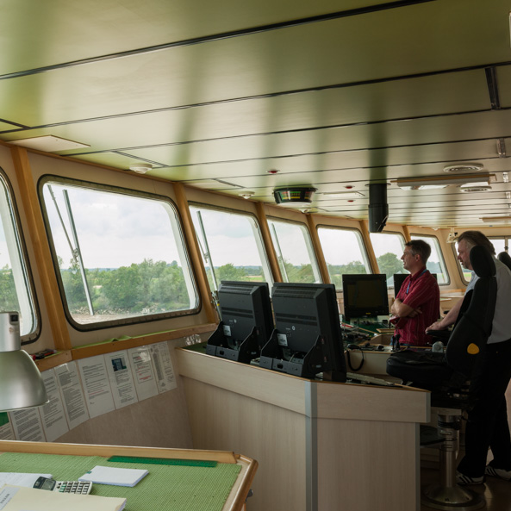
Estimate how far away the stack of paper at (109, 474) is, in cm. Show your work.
Edge pixels: (78, 479), (147, 471)
Real size ≈ 23.4 cm
Apparent size = sqrt((147 - 78)^2 + (479 - 471)^2) = 69 px
Focal length ≈ 560 px
Depth = focal length * real size / apparent size = 560 * 23.4 / 69 = 189.9 cm
